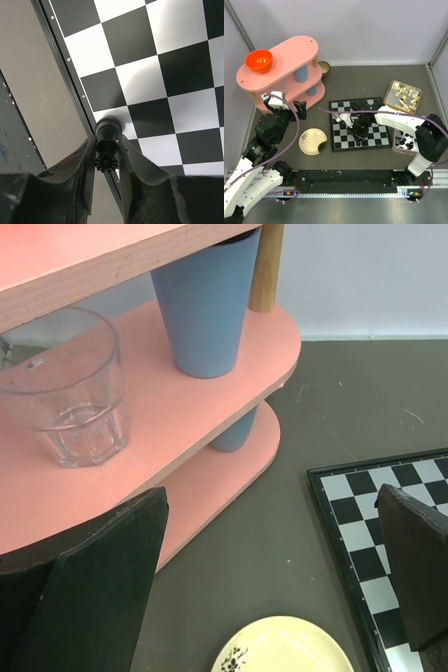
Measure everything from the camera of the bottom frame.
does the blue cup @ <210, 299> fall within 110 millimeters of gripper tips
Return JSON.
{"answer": false}
